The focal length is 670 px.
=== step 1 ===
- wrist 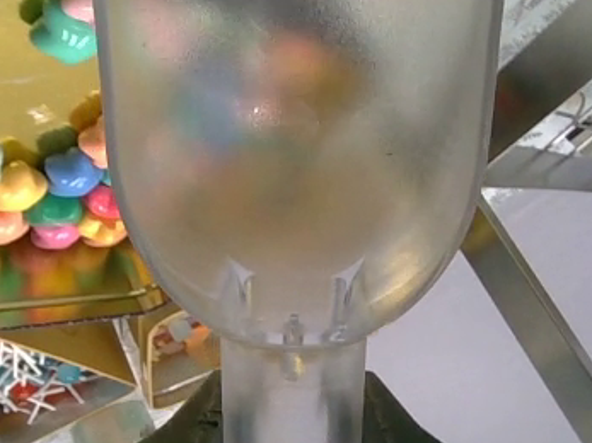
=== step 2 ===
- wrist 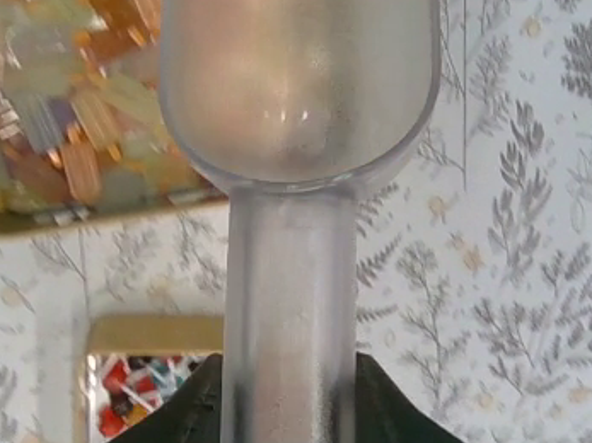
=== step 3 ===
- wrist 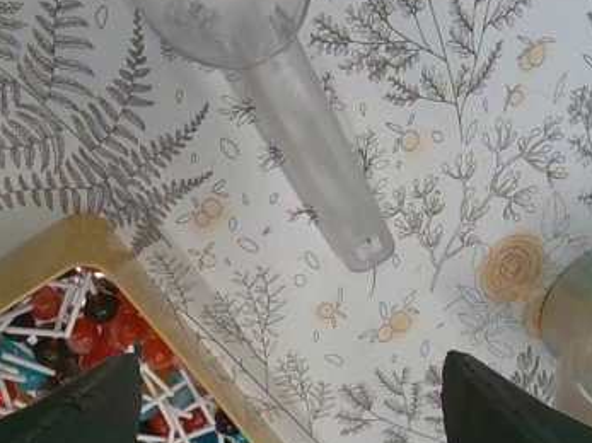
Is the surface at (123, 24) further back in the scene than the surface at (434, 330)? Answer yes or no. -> no
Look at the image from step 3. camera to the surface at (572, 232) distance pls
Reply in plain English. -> The depth is 13.8 in.
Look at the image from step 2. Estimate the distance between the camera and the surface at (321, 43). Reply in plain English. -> 5.5 in.
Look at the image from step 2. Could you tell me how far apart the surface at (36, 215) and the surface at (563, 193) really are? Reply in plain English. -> Best guess: 11.5 in.
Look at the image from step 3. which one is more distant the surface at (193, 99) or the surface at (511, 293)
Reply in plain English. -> The surface at (511, 293) is more distant.
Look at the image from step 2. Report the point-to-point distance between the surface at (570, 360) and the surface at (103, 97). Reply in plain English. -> I get 12.7 in.
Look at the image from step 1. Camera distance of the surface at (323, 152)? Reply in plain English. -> Maybe 3.7 in.
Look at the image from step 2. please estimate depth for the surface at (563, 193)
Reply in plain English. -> About 15.6 in from the camera.
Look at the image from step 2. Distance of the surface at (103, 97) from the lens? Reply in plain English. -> It's about 12.6 in away.
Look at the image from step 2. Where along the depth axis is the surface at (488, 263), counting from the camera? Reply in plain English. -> Estimated at 15.7 in.
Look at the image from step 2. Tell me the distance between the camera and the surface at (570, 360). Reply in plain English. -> Estimated at 16.7 in.
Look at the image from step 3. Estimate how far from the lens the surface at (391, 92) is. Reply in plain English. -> Around 11.6 in.
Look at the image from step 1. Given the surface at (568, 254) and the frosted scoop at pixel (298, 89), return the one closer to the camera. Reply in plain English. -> The frosted scoop at pixel (298, 89) is closer to the camera.
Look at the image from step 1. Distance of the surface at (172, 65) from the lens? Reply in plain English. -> 3.6 in from the camera.
